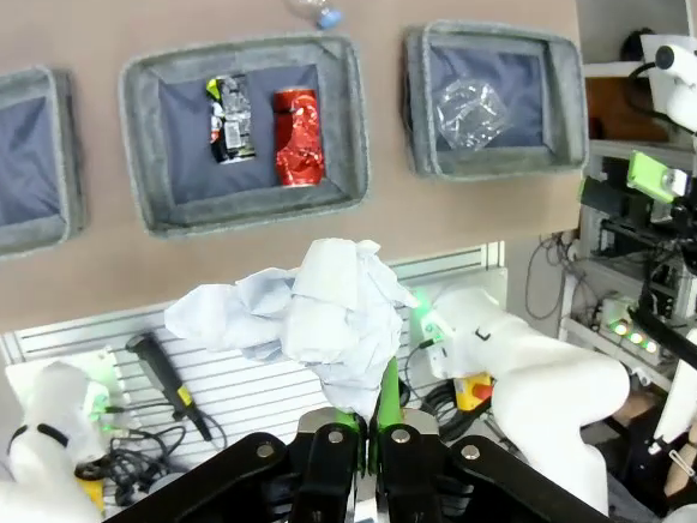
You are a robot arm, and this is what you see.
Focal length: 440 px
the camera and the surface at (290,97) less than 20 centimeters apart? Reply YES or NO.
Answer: NO
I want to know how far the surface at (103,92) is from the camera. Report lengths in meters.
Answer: 0.473
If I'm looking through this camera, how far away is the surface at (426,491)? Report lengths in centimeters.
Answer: 8.7
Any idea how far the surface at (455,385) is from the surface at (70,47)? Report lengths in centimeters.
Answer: 95.4
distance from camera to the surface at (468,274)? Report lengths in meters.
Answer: 0.882
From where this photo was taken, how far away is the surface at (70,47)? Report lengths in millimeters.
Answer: 439
